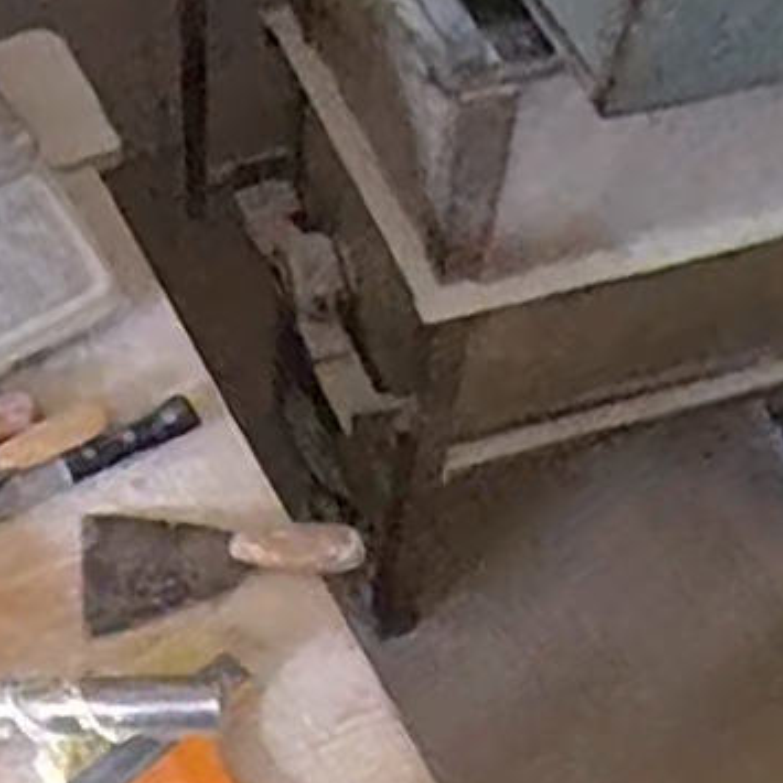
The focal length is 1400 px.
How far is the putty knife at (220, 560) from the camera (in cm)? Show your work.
Edges: (79, 563), (364, 563)
True span across the line of sight ≈ 17.6 cm
Span in the image = 364 - 79 = 285 px
Distance = focal length · true span / span in the image = 1400 · 17.6 / 285 = 86.5 cm
